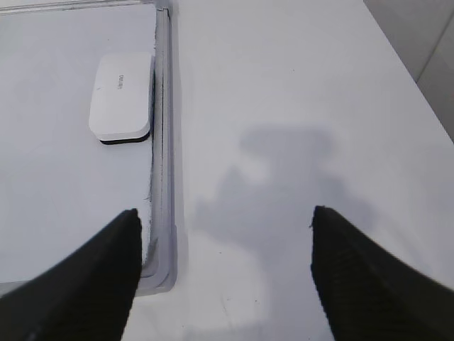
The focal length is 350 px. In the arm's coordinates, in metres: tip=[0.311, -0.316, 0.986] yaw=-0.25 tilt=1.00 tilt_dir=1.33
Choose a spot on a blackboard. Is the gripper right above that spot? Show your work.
Blackboard: at (162, 273)
Spot straight below the gripper: (223, 319)
Offset right in the image ≈ -0.051 m
Offset up in the image ≈ 0.032 m
Image right, in the arm's axes = (cos(yaw), sin(yaw)) = (cos(-0.25), sin(-0.25)) = (0.969, -0.247)
Image up, in the arm's axes = (-sin(yaw), cos(yaw)) = (0.247, 0.969)
Move = offset right × image right + offset up × image up = -0.051 × (0.969, -0.247) + 0.032 × (0.247, 0.969) = (-0.042, 0.044) m
Target = tip + move = (0.311, -0.316) + (-0.042, 0.044) = (0.269, -0.272) m
Distance to move = √((-0.042)² + 0.044²) = 0.061 m
Lined up (within 0.02 m)? 0.061 ≥ 0.02, so no
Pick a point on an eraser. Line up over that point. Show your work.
Eraser: at (122, 98)
Spot straight below the gripper: (223, 319)
Offset right in the image ≈ -0.107 m
Offset up in the image ≈ 0.215 m
Image right, in the arm's axes = (cos(yaw), sin(yaw)) = (cos(-0.25), sin(-0.25)) = (0.969, -0.247)
Image up, in the arm's axes = (-sin(yaw), cos(yaw)) = (0.247, 0.969)
Move = offset right × image right + offset up × image up = -0.107 × (0.969, -0.247) + 0.215 × (0.247, 0.969) = (-0.051, 0.235) m
Target = tip + move = (0.311, -0.316) + (-0.051, 0.235) = (0.260, -0.081) m
Distance to move = √((-0.051)² + 0.235²) = 0.240 m
Lined up to begin with (within 0.02 m)? 0.240 ≥ 0.02, so no
